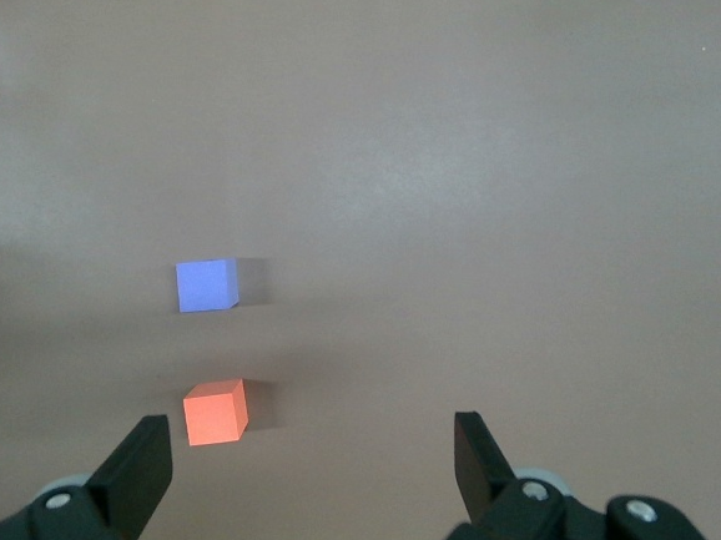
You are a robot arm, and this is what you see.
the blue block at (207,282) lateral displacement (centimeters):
left: 15.0
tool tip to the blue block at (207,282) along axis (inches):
16.4
